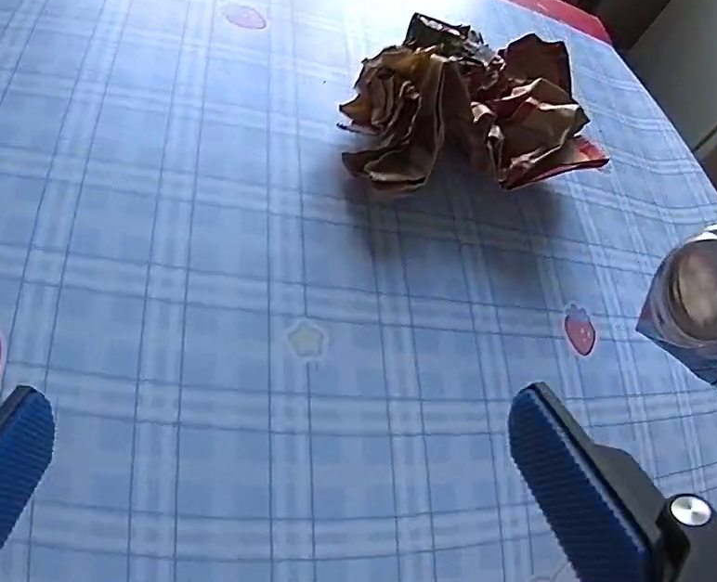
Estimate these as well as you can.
The spot at (x=237, y=232) closer than the spot at (x=533, y=276)?
yes
In three-dimensional space, how far apart are the spot at (x=186, y=522) and the spot at (x=334, y=427), in millimeters?
About 72 millimetres.
Quick one: the spot at (x=334, y=427) nearer the lens than the spot at (x=581, y=496)?
no
Which of these two is further from the camera: the spot at (x=547, y=67), the spot at (x=4, y=201)?
The spot at (x=547, y=67) is further.
